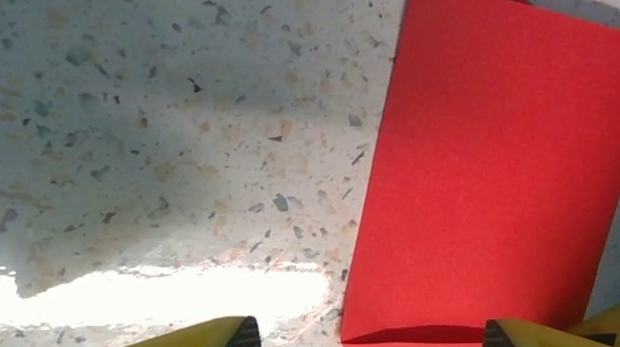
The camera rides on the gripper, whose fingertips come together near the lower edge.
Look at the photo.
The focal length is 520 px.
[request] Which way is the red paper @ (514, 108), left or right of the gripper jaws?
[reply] right
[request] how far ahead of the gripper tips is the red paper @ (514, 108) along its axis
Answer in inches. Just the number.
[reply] 2.8
